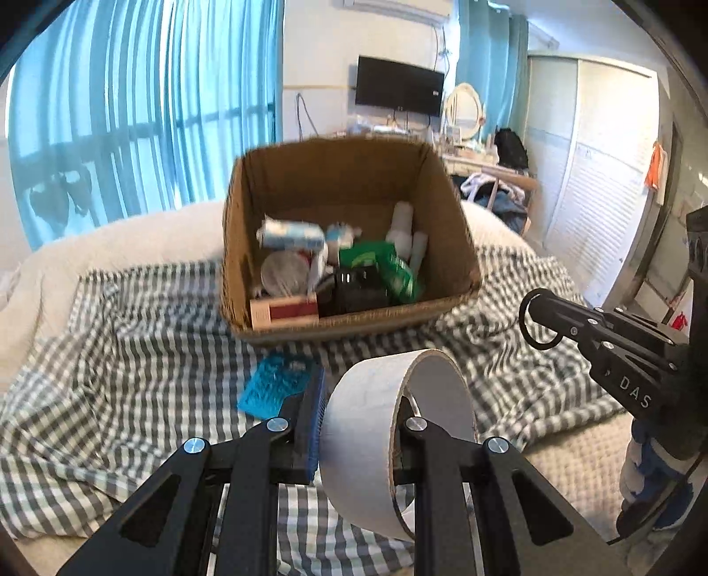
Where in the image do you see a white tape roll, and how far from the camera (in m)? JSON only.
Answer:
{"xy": [367, 443], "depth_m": 0.076}

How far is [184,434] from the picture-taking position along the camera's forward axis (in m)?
0.249

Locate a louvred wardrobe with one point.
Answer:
(588, 186)

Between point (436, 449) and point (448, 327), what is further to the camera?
point (448, 327)

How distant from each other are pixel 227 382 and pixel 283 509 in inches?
6.71

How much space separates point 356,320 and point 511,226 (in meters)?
1.734

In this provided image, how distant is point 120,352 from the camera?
281 millimetres

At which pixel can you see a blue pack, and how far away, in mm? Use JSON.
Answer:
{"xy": [275, 385], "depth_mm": 305}

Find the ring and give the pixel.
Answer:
(522, 320)

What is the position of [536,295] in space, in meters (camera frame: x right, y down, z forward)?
(0.123, -0.005, 0.143)

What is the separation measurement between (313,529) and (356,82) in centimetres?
226.0

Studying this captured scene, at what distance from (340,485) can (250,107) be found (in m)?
2.297

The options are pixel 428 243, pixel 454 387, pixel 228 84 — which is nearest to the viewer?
pixel 454 387

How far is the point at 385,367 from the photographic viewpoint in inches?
3.91

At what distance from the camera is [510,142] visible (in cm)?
182.3

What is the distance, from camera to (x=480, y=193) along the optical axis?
150.5 cm

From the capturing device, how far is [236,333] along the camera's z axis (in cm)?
24.2

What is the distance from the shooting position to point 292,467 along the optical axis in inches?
2.51

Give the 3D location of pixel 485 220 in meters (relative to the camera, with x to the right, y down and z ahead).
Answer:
(0.334, -0.196, 0.560)

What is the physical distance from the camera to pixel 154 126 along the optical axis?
1267 millimetres

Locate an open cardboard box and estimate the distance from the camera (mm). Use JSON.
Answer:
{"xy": [354, 325], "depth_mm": 273}

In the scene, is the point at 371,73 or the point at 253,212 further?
the point at 371,73
